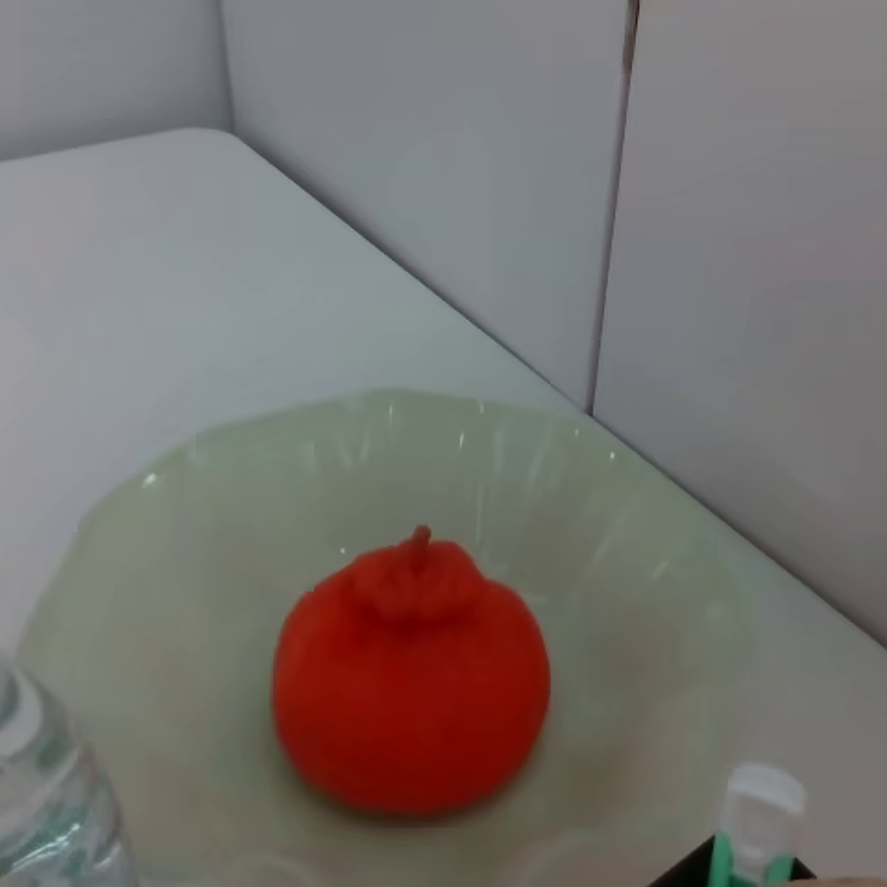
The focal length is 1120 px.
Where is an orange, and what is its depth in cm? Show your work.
Location: (413, 669)
Opposite edges: (293, 763), (527, 607)
Size in the image = √((527 − 293)² + (763 − 607)²) = 281 px
True size ≈ 8.3 cm
Depth = focal length × true size ÷ size in the image = 1120 × 8.3 ÷ 281 = 33.1 cm
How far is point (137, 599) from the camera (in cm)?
36.8
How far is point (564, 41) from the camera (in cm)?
45.0
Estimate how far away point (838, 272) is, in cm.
37.8
